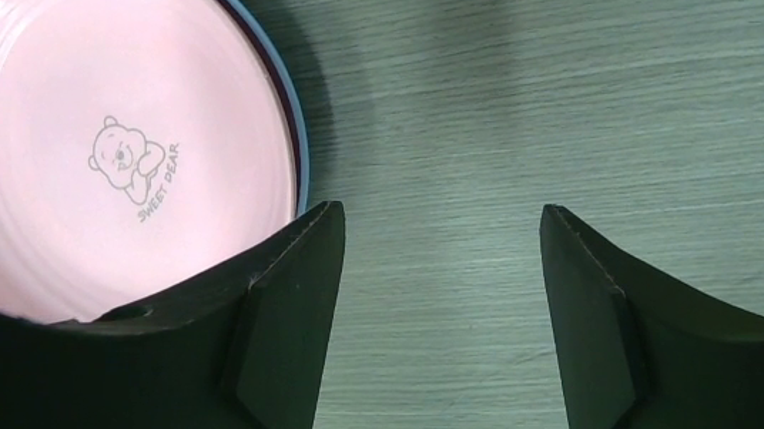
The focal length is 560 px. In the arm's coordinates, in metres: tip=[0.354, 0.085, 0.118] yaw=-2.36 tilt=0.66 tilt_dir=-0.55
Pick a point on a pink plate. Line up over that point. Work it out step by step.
Pink plate: at (141, 143)
Going straight down, the gripper lands at: (483, 135)
Offset right in the picture ≈ -0.157 m
Offset up in the picture ≈ -0.008 m
Picture right, in the arm's axes = (cos(yaw), sin(yaw)) = (cos(-2.36), sin(-2.36)) = (-0.710, -0.704)
Picture up, in the arm's axes = (-sin(yaw), cos(yaw)) = (0.704, -0.710)
Move = offset right × picture right + offset up × picture up = -0.157 × (-0.710, -0.704) + (-0.008) × (0.704, -0.710) = (0.106, 0.116) m
Goal = tip + move = (0.354, 0.085) + (0.106, 0.116) = (0.460, 0.201) m
Length of the move = √(0.106² + 0.116²) = 0.157 m
Lined up before the move (within 0.02 m)? 0.157 ≥ 0.02, so no
